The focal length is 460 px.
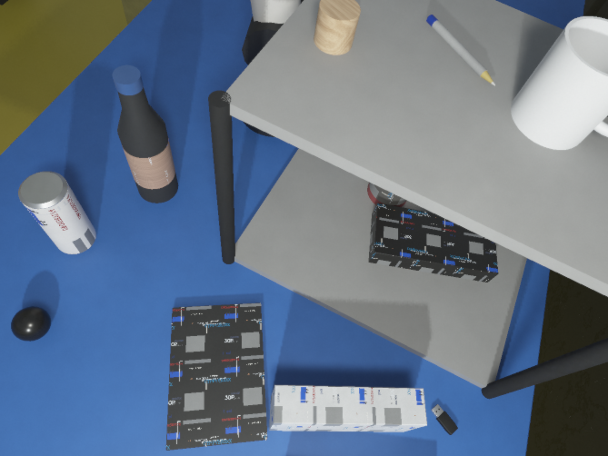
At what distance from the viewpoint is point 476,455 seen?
0.594 m

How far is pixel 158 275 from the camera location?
659 mm

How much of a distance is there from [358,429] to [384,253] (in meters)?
0.235

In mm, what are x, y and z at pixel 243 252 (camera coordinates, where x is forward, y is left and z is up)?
(675, 88, -36)

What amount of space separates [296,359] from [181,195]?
307mm

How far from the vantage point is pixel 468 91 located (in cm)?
43.7

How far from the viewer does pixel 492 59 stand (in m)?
0.463

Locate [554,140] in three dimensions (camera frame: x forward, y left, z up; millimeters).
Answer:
(405, -225, 79)

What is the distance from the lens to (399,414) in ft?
1.708

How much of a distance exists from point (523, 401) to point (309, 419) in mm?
326

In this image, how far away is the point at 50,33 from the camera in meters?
2.120

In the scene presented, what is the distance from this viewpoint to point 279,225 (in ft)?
2.307

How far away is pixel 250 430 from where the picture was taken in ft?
1.867

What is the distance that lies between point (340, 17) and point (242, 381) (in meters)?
0.441

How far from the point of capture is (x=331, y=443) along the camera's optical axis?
0.582 metres

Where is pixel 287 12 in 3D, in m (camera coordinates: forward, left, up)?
(0.615, 0.022, 0.288)
